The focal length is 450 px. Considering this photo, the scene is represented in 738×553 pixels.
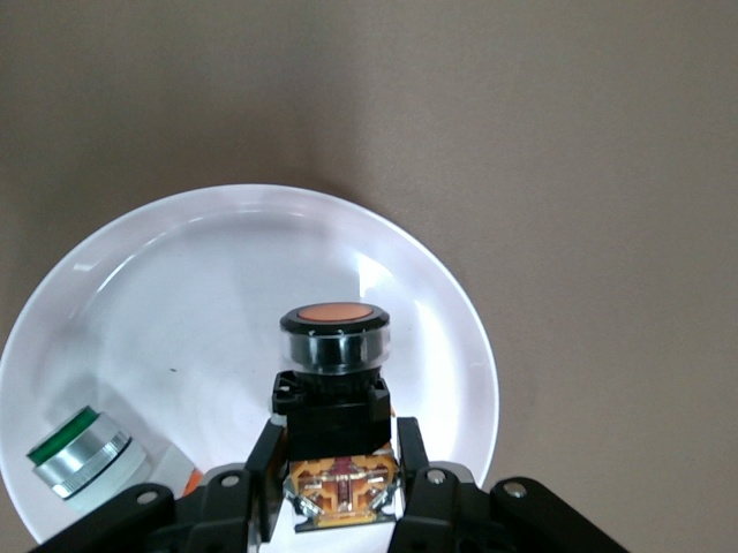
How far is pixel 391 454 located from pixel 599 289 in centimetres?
12.1

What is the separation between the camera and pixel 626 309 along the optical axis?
0.653 ft

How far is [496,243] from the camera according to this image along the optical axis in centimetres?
18.5

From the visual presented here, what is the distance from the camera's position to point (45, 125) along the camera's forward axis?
154mm

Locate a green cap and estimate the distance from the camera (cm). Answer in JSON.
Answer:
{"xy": [63, 436], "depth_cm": 14.8}

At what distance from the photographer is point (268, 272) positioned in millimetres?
168

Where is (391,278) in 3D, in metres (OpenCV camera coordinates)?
(0.008, 0.000, 0.175)

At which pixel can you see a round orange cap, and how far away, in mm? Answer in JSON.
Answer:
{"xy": [334, 317], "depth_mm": 139}

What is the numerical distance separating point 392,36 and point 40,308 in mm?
157

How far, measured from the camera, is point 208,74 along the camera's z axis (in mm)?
158

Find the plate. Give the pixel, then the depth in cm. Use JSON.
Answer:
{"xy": [208, 277], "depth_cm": 16.5}

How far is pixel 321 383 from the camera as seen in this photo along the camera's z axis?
5.24 inches

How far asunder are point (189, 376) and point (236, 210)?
67 millimetres

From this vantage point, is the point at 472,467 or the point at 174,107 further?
the point at 472,467

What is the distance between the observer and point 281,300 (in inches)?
6.75

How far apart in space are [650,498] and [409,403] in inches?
5.60

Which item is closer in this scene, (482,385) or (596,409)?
(482,385)

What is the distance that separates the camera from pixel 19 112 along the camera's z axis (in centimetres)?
15.2

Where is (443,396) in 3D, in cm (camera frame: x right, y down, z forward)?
(3.0, 5.0, 18.8)

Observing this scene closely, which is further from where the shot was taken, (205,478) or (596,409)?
(596,409)
